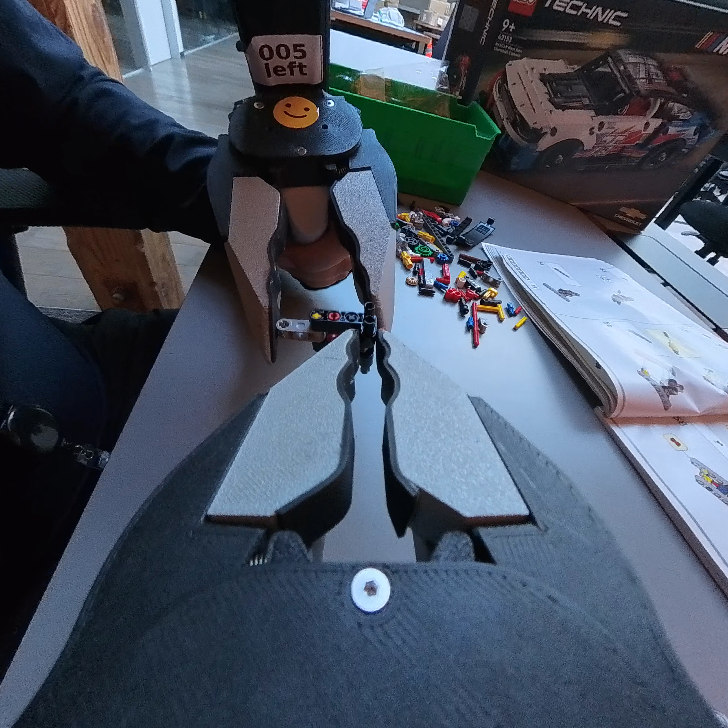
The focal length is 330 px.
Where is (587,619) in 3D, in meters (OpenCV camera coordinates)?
(0.032, 0.037, 0.046)

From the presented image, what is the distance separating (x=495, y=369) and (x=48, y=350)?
35.2cm

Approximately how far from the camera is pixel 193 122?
2.583m

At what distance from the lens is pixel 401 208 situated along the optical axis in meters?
0.460

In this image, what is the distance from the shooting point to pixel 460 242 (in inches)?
16.10

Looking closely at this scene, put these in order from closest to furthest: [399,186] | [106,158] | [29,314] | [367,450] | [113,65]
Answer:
[367,450]
[29,314]
[106,158]
[399,186]
[113,65]

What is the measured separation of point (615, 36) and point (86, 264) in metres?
1.230

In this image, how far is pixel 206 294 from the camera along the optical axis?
0.272 m

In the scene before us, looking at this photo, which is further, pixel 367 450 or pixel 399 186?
pixel 399 186

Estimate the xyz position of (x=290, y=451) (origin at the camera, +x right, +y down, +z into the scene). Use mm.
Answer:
(-17, 21, 78)

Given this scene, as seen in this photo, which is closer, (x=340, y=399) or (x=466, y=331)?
(x=340, y=399)

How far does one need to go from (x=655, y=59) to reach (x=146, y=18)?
4734 millimetres

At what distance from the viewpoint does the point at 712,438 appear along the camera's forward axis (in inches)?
10.17

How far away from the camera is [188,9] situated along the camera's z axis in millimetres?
4258

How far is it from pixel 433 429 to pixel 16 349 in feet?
0.941

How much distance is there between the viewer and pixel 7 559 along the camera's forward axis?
19.3 centimetres

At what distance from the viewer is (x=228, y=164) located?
0.586 feet

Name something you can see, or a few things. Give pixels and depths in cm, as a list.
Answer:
- large printed cardboard box (604, 101): 52.2 cm
- green plastic bin (435, 143): 44.0 cm
